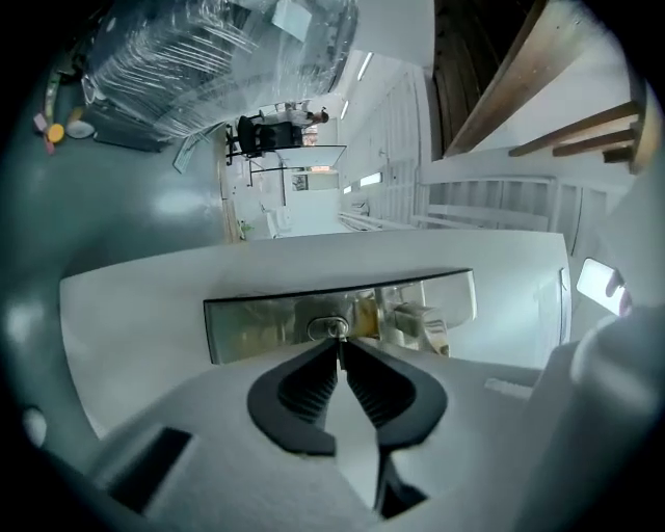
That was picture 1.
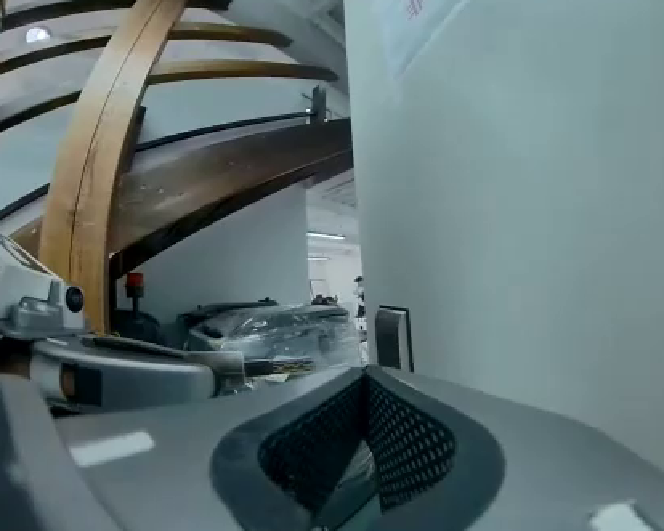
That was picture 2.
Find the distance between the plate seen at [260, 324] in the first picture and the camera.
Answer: Roughly 13 centimetres.
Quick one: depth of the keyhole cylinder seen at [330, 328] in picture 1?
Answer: Roughly 13 centimetres.
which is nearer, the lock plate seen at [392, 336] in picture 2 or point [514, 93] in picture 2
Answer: Point [514, 93] in picture 2.
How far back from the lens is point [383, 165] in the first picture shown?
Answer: Roughly 251 centimetres.
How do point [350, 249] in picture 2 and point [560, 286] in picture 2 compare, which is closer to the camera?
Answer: Point [560, 286] in picture 2.
